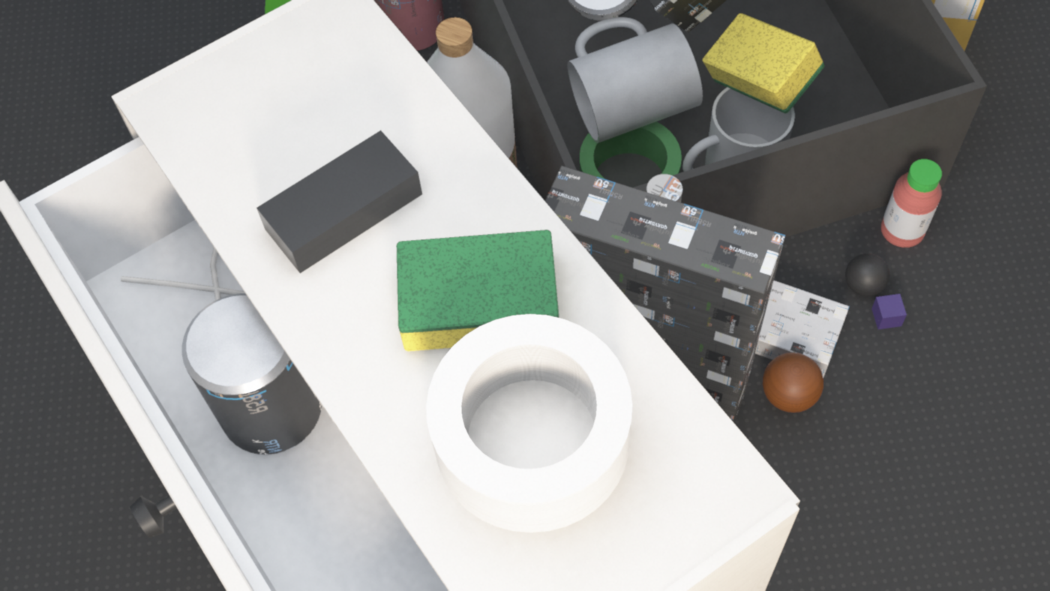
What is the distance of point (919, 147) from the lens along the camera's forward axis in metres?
1.285

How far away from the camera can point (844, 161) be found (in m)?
1.259

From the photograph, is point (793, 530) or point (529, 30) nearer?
point (793, 530)

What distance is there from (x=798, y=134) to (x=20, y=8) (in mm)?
913

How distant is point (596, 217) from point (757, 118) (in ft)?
1.380

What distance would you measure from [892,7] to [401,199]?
714 millimetres

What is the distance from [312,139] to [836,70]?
30.00 inches

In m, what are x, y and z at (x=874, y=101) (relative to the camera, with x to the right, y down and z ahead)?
(0.380, -0.211, 1.429)

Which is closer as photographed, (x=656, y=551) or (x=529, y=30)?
(x=656, y=551)

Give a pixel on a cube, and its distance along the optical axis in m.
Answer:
(889,311), 1.281 m

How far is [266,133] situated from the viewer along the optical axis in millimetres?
889

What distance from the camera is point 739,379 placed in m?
1.126

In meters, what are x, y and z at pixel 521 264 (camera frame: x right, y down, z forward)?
(-0.002, -0.019, 0.795)

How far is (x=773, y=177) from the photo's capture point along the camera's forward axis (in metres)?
1.240

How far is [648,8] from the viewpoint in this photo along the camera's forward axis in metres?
1.505

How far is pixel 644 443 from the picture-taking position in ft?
2.523

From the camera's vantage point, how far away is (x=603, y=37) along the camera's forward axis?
1.487m

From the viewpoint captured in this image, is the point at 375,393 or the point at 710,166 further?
the point at 710,166
